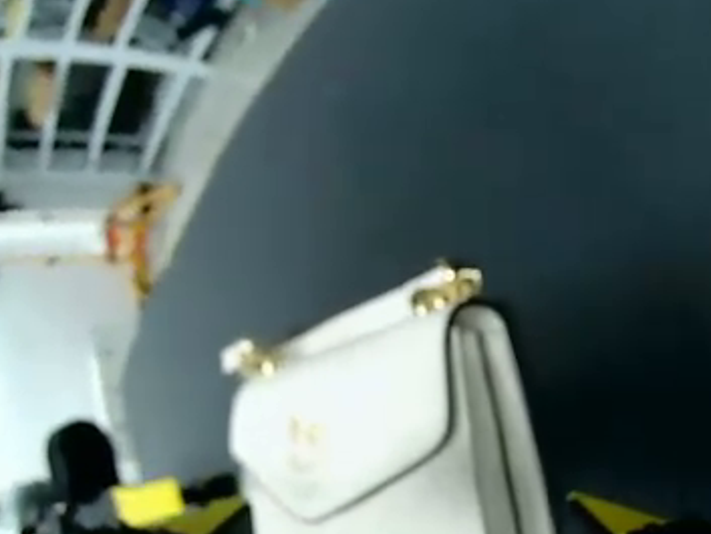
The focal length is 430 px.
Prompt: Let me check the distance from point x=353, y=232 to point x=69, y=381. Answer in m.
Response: 2.816

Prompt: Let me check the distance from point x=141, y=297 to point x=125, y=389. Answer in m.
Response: 2.422

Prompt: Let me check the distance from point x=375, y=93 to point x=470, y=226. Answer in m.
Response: 0.122

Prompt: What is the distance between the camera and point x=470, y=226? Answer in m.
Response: 0.211

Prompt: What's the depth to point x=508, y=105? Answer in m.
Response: 0.198

